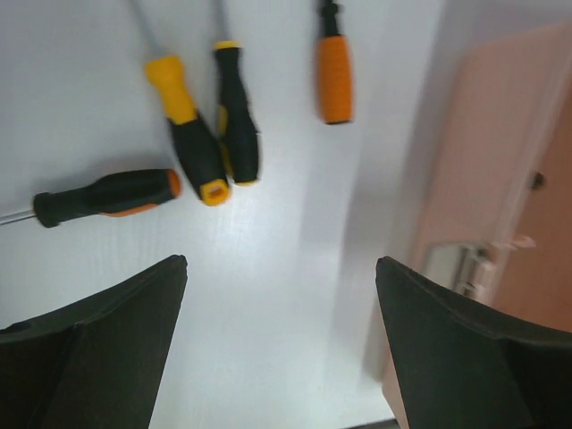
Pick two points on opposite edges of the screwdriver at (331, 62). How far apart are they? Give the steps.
Physical span: about 2.4 cm
Edge pixels: (317, 63), (349, 61)
Span in pixels = sqrt((349 - 317)^2 + (63 - 61)^2) = 32 px
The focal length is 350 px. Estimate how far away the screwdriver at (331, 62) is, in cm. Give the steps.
Distance from the camera = focal length * physical span / span in pixels = 350 * 2.4 / 32 = 26.2 cm
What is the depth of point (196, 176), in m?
0.25
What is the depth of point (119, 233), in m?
0.27
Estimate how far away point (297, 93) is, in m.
0.28
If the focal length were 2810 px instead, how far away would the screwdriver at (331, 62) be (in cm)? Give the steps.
Distance from the camera = focal length * physical span / span in pixels = 2810 * 2.4 / 32 = 210.8 cm
